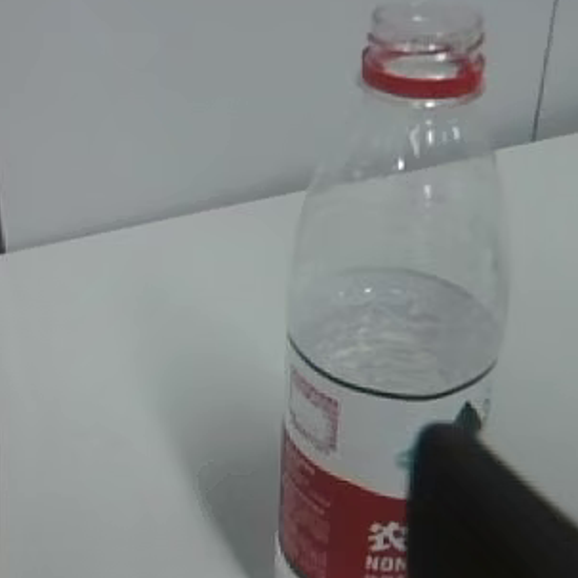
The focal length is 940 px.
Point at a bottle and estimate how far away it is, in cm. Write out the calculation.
Pixel: (397, 275)
Edge pixels: (288, 333), (498, 343)
Apparent size = sqrt((498 - 288)^2 + (343 - 333)^2) = 210 px
Real size ≈ 5.7 cm
Distance from the camera = focal length * real size / apparent size = 940 * 5.7 / 210 = 25.5 cm
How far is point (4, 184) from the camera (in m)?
0.545
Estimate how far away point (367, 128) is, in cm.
24.8
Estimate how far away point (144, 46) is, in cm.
54.1
